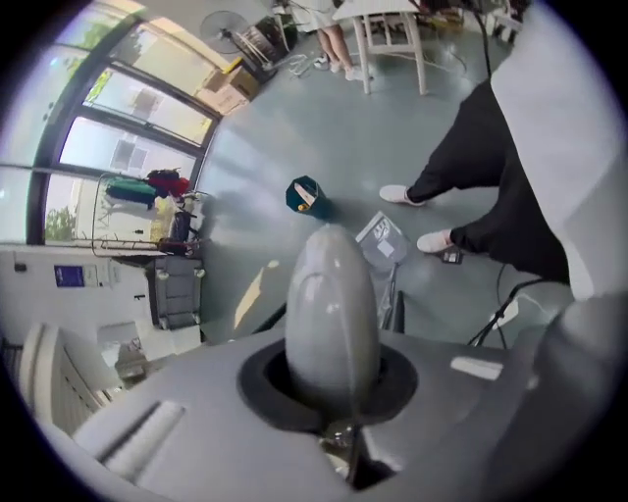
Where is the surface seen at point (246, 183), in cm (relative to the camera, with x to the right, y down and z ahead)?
(-67.9, -67.3, 132.6)

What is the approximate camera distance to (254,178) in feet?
4.200

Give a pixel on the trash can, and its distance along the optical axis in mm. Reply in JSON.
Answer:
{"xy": [304, 196], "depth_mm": 808}

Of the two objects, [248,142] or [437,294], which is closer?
[437,294]

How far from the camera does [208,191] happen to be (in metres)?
1.655

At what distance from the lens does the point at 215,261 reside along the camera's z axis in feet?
4.978

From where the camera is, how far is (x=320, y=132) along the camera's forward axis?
1009mm

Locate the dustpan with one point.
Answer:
(380, 238)

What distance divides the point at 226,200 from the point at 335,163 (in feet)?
4.080

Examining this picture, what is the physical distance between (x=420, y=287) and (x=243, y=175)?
180.4cm

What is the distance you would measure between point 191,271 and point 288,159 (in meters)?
1.739

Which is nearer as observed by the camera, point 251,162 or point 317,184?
point 317,184

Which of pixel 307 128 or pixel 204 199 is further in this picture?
pixel 204 199

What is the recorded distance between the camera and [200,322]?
1718 millimetres

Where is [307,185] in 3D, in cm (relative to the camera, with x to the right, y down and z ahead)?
(-4.2, -38.8, 83.3)

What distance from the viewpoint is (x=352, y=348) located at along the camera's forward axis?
0.207 ft

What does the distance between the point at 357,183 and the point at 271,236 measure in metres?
0.767

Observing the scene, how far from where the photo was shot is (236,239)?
1.355 meters

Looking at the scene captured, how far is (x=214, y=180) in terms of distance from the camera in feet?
5.255
